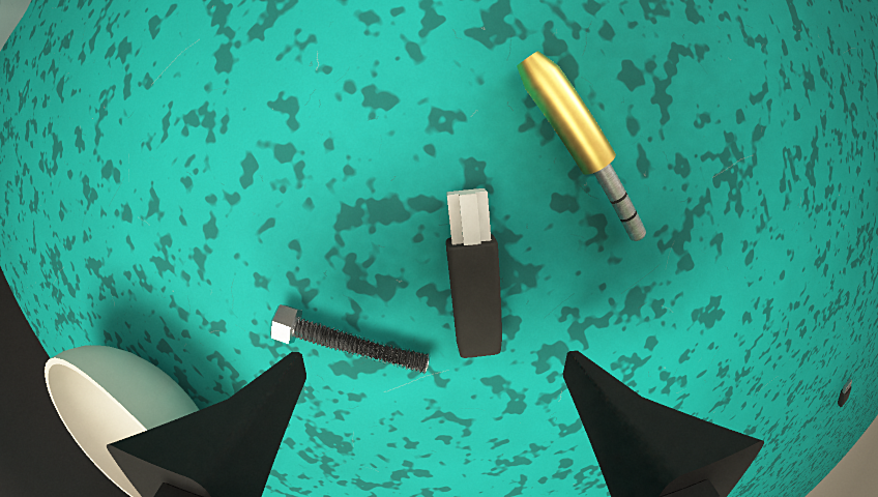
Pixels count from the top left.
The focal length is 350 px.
how far left or right do the fingers have to go to be in line with the bolt
a: right by 4.8 cm b: left by 4.8 cm
b
Figure out the distance from the fingertips to the bowl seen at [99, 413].
a: 9.5 cm b: 31.7 cm c: 14.2 cm d: 21.2 cm
d
If the gripper moves 2.9 cm in the direction it points, is it still short of the bolt, or not?
a: Yes b: No
b
in the cam frame, jaws up or down toward the plug seen at [578, 133]
a: up b: down
a
From the tips of the fingers, how far is it to the plug seen at [474, 274]?
a: 1.6 cm b: 3.1 cm
b
What's the sideways correction so the jaws line up with the plug seen at [578, 133]?
a: right by 4.1 cm b: left by 4.1 cm
a
